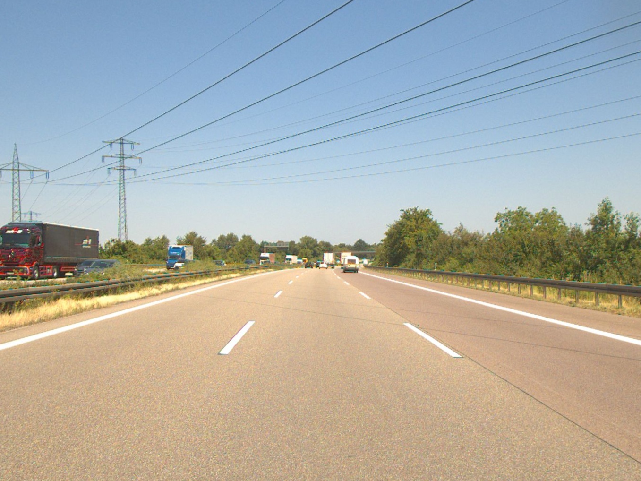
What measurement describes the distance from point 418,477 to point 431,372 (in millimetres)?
5096

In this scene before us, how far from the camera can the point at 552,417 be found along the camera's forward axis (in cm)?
744

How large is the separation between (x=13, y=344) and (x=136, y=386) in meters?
5.77

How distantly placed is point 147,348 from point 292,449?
7.35 m

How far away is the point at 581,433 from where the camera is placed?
674 cm

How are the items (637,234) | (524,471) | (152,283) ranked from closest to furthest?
1. (524,471)
2. (637,234)
3. (152,283)

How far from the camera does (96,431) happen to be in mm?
6783

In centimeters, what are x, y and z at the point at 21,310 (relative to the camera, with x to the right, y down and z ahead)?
(-784, 175, 2005)

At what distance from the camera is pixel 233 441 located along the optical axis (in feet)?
21.2

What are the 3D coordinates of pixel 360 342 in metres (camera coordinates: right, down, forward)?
(0.75, 1.82, 14.24)

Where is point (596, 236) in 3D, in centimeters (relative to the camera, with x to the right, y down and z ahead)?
(1324, -21, 3654)

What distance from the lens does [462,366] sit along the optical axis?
1099 cm

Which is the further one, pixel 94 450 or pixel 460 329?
pixel 460 329

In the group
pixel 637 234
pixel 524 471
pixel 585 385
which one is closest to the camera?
pixel 524 471

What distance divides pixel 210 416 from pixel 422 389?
2.83 meters

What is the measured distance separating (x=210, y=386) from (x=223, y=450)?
3047 millimetres

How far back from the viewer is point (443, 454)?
6046 mm

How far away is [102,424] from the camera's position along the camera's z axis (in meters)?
7.07

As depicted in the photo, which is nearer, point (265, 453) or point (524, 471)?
point (524, 471)

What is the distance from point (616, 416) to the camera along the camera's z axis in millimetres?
7506

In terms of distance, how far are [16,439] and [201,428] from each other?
156 cm

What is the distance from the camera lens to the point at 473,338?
15107 millimetres

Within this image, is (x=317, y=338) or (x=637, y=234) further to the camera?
(x=637, y=234)
